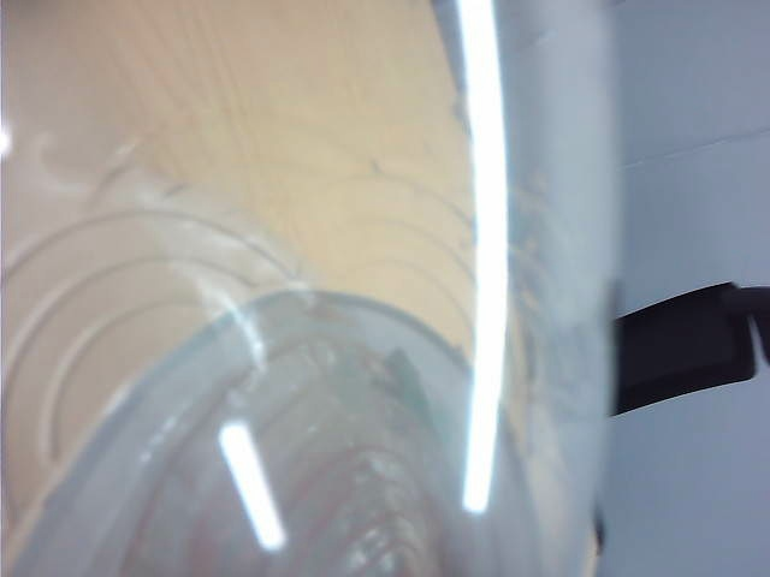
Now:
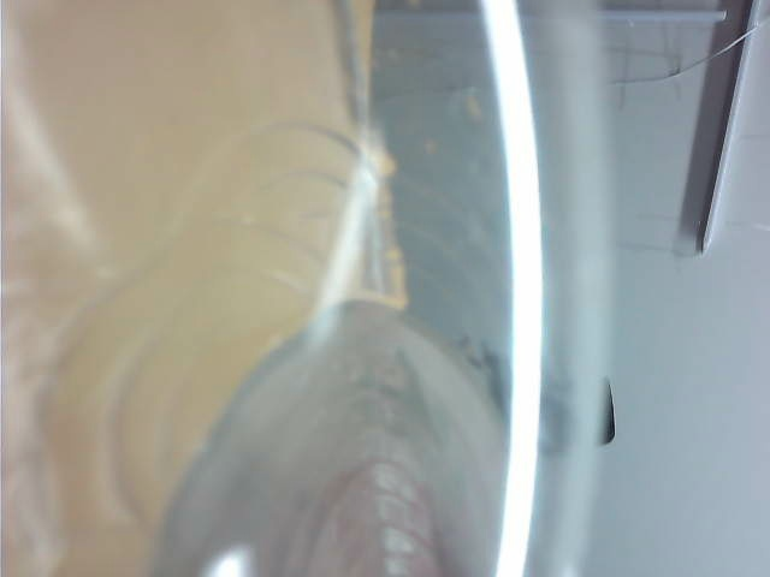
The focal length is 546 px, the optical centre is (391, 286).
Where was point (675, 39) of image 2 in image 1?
out of view
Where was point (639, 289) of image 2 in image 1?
out of view
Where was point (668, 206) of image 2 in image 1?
out of view
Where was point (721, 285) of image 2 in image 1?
out of view
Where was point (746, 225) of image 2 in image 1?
out of view
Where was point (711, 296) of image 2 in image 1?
out of view
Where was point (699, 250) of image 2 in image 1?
out of view
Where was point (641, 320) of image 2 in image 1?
out of view
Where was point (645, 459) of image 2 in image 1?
out of view
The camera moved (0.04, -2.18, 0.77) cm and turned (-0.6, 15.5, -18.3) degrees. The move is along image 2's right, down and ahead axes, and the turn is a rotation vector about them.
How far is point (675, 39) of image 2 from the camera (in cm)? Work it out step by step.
In image 1: out of view, so can't triangulate
Depth by eye: about 119.5 cm
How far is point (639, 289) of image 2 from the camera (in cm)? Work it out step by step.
In image 1: out of view, so can't triangulate
Depth by eye: about 127.1 cm
